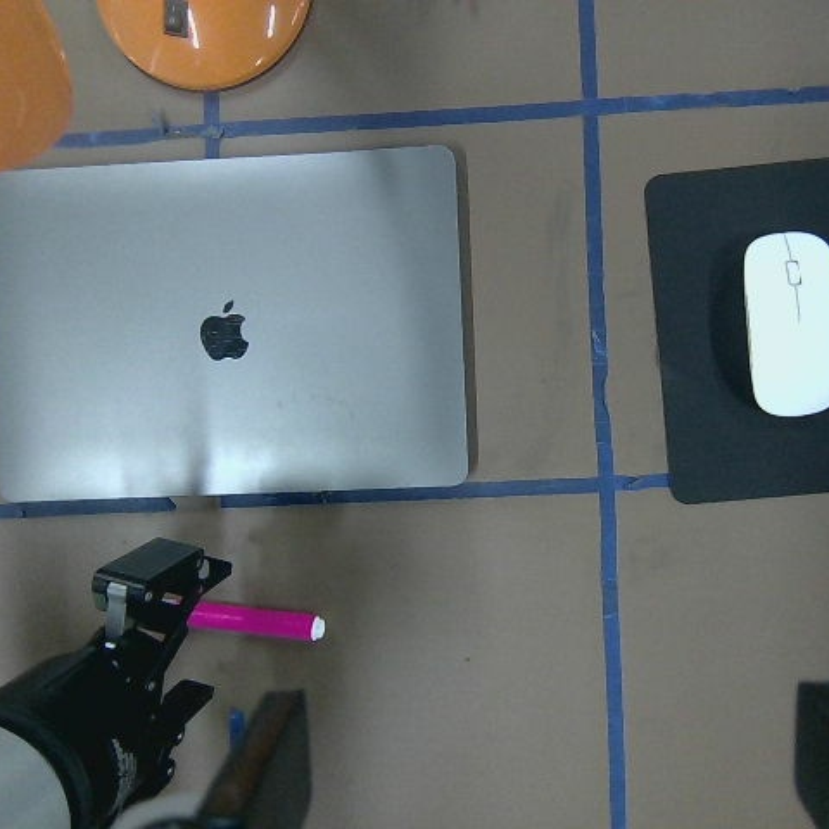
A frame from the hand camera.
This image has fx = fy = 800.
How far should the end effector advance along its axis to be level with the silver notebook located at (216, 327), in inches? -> Close to 13.8 in.
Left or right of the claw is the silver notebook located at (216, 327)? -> Left, that's it.
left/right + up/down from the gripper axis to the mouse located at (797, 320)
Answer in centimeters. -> Move 17.0 cm to the right and 8.2 cm up.
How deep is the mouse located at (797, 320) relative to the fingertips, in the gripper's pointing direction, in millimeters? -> Still 328 mm.
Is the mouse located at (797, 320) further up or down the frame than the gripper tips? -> In the frame, the mouse located at (797, 320) appears further up.
